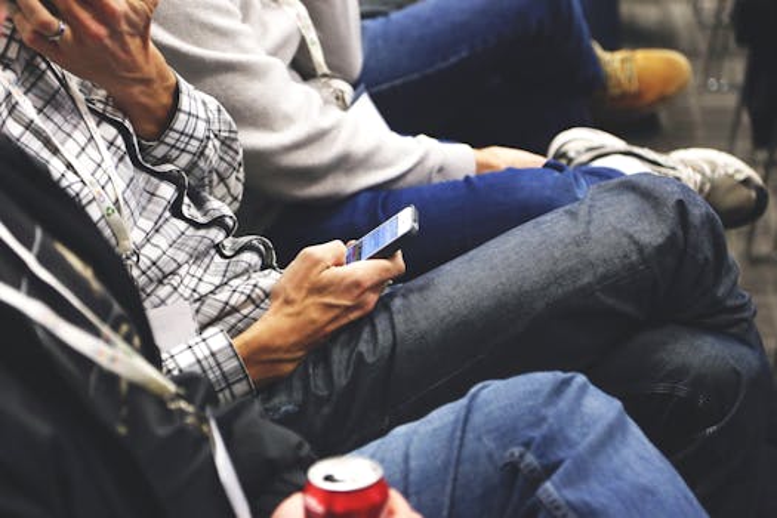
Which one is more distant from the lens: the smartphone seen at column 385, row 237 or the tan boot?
The tan boot

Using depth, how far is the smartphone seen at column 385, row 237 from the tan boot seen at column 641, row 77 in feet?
Roughly 3.5 ft

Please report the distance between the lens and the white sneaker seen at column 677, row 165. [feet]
Roughly 6.9 ft

